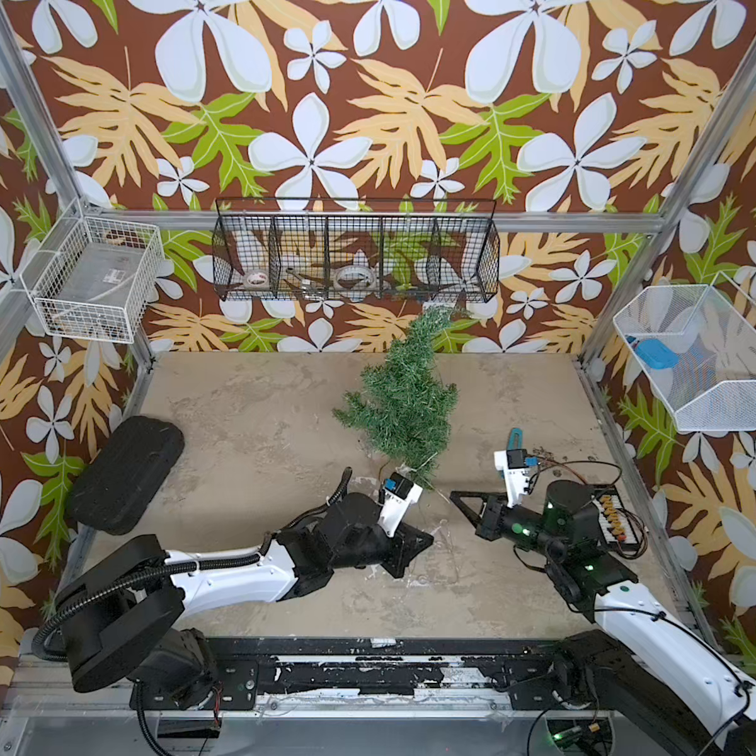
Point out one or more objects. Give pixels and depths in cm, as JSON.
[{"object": "small green christmas tree", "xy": [403, 406], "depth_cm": 79.0}, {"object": "blue object in basket", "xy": [658, 355], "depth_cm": 87.4}, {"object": "black zipper case", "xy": [131, 462], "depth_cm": 95.6}, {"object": "black wire basket", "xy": [343, 249], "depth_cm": 98.6}]
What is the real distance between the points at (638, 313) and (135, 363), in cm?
126.1
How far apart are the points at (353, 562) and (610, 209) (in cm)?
87.9
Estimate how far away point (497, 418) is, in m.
1.113
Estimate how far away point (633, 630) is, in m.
0.540
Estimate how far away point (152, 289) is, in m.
1.099
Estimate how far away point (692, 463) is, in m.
0.897
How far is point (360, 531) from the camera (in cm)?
61.9
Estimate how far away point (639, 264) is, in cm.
102.6
